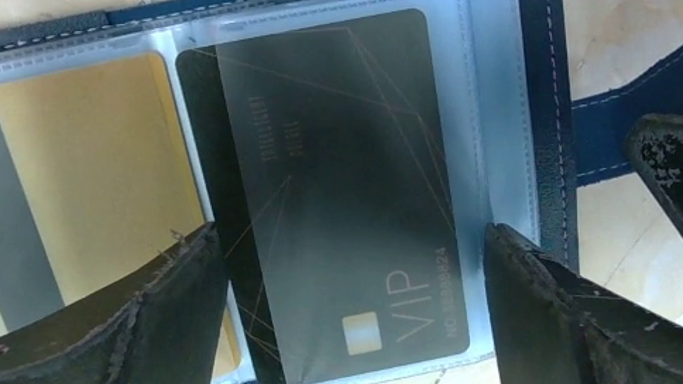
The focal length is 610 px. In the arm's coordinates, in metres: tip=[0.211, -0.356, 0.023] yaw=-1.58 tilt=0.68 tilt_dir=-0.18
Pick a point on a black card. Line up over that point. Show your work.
Black card: at (332, 195)
Where the gripper would land: (351, 236)
Offset right in the picture ≈ -0.005 m
Offset up in the picture ≈ 0.010 m
Picture right, in the arm's axes = (cos(yaw), sin(yaw)) = (cos(-1.58), sin(-1.58)) = (-0.009, -1.000)
Picture up, in the arm's axes = (-sin(yaw), cos(yaw)) = (1.000, -0.009)
Move = offset right × picture right + offset up × picture up = -0.005 × (-0.009, -1.000) + 0.010 × (1.000, -0.009) = (0.010, 0.005) m
New position = tip + move = (0.211, -0.356) + (0.010, 0.005) = (0.221, -0.351) m
Length of the move = √(0.010² + 0.005²) = 0.011 m
Lined up already (within 0.02 m)? 0.011 < 0.02, so yes
